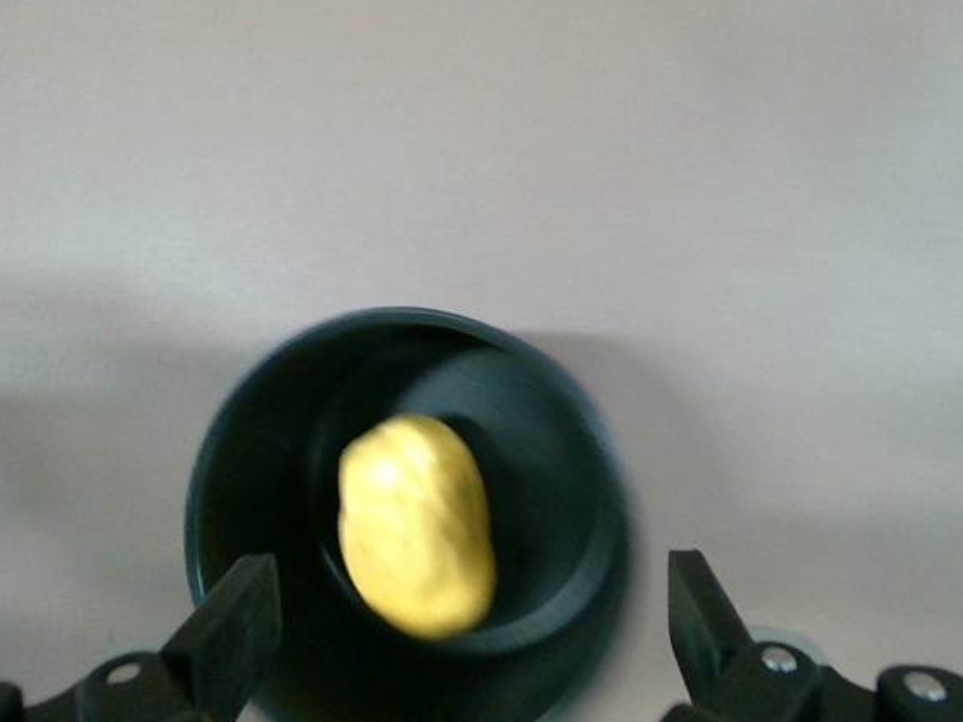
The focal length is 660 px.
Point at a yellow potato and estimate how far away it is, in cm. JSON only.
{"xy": [413, 508], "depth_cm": 26.9}
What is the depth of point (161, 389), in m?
0.35
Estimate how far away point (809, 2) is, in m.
0.30
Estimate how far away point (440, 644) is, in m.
0.31
